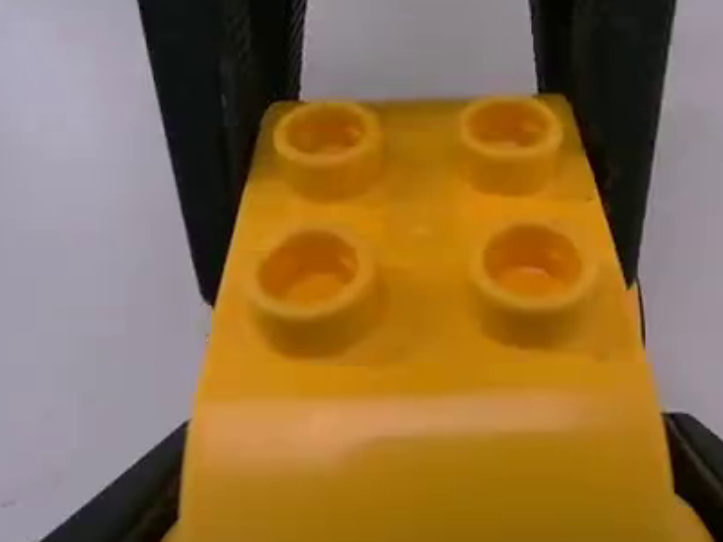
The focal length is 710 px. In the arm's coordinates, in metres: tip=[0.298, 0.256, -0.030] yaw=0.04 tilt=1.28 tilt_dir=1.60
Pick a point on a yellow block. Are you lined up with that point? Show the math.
Yellow block: at (429, 441)
Going straight down, the gripper lands at: (450, 457)
Error right in the picture ≈ -0.003 m
Error up in the picture ≈ -0.023 m (as if seen from straight overhead; perspective puts the point's pixel above the landing spot)
Picture right, in the arm's axes = (cos(yaw), sin(yaw)) = (cos(0.04), sin(0.04)) = (0.999, 0.040)
Picture up, in the arm's axes = (-sin(yaw), cos(yaw)) = (-0.040, 0.999)
Move = error right × picture right + error up × picture up = -0.003 × (0.999, 0.040) + (-0.023) × (-0.040, 0.999) = (-0.002, -0.023) m
Goal = tip + move = (0.298, 0.256) + (-0.002, -0.023) = (0.296, 0.233) m
Distance to move = √((-0.002)² + (-0.023)²) = 0.023 m
Lined up (within 0.02 m)? 0.023 ≥ 0.02, so no
